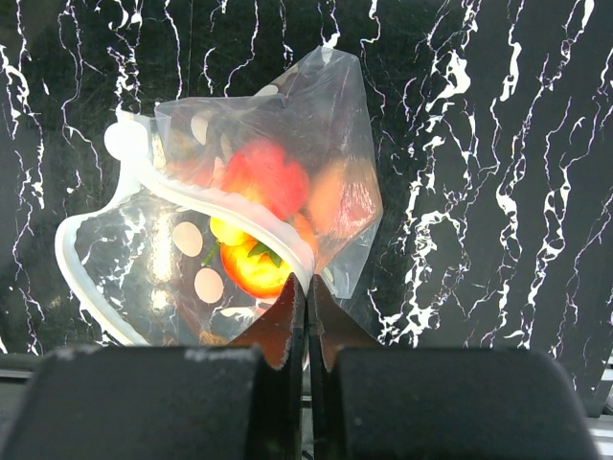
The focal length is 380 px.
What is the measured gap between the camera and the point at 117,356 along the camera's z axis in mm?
34

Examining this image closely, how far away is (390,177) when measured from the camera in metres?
0.381

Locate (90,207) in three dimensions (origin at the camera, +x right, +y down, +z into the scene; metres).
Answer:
(-0.224, -0.027, 0.380)

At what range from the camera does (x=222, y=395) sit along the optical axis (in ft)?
0.104

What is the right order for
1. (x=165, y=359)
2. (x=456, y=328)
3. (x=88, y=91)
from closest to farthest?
(x=165, y=359) → (x=88, y=91) → (x=456, y=328)

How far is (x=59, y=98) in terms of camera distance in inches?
13.72

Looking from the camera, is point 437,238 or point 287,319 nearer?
point 287,319

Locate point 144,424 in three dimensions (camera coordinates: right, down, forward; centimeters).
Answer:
(-1.3, 1.5, 3.0)

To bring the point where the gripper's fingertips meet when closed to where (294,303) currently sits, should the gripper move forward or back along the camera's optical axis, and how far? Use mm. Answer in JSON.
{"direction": "back", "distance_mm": 38}

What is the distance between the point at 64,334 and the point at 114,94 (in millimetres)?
270

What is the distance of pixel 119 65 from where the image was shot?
13.50 inches

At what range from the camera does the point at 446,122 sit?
1.205 feet

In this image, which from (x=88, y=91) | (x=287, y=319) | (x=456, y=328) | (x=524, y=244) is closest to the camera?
(x=287, y=319)

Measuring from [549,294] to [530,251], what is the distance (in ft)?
0.201

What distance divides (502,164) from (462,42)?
0.125 metres

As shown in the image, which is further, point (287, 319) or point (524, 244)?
point (524, 244)

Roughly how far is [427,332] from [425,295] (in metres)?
0.047

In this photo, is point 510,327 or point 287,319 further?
point 510,327

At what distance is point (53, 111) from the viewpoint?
1.153 ft

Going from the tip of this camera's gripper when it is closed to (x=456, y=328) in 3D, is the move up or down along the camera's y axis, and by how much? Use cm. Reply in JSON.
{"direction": "down", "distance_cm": 8.9}

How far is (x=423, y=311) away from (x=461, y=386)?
1.367 ft

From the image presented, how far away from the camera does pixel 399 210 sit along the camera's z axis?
1.281 feet

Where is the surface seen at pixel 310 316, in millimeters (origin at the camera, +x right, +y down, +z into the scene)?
(0, 23, 106)

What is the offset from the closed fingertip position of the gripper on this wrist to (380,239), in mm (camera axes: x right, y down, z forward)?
(76, -14, 249)

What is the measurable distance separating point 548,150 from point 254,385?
432mm

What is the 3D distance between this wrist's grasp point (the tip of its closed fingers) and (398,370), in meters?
0.117

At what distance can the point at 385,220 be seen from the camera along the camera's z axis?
39.3 centimetres
